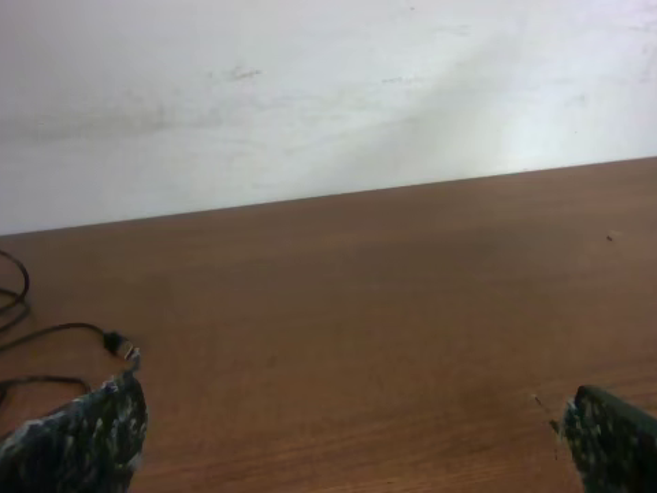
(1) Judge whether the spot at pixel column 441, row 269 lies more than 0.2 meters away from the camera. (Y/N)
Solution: Y
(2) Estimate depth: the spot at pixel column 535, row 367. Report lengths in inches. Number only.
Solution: 12.2
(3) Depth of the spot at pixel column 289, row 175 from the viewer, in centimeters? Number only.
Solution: 61.6
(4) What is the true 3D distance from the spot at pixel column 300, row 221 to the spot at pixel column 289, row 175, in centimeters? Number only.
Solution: 8.6
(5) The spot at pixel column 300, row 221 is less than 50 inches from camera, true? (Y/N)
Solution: Y
